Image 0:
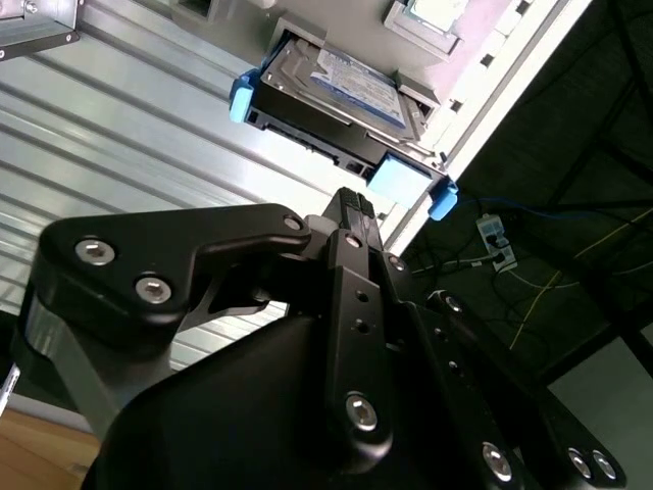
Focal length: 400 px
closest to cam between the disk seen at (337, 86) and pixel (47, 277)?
Pixel (47, 277) is closest.
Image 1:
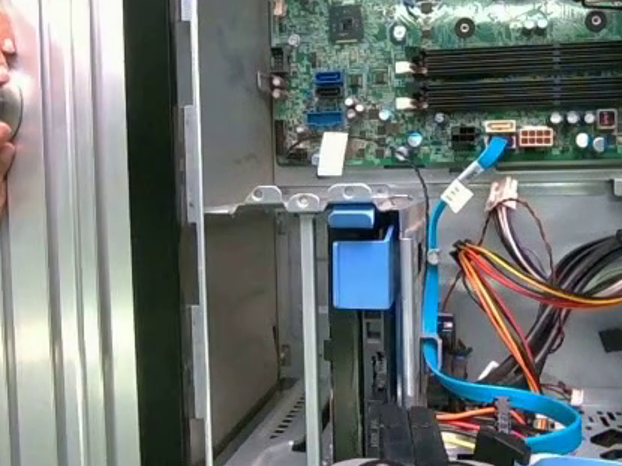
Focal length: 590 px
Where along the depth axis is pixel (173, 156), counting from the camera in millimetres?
Looks like 226 mm.
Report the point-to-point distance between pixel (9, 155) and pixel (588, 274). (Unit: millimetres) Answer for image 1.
About 395 mm, straight-line.
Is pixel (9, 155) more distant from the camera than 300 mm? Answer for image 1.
Yep
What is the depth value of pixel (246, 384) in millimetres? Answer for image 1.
About 329 mm from the camera.
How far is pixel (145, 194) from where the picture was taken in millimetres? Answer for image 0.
394 mm from the camera.
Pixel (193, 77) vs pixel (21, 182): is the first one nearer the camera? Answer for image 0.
Yep
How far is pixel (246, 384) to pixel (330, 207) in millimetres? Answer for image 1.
They're about 141 mm apart.
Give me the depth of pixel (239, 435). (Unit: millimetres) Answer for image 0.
About 60 mm from the camera.
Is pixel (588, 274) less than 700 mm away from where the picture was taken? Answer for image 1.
Yep
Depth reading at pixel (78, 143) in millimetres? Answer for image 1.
436 mm.
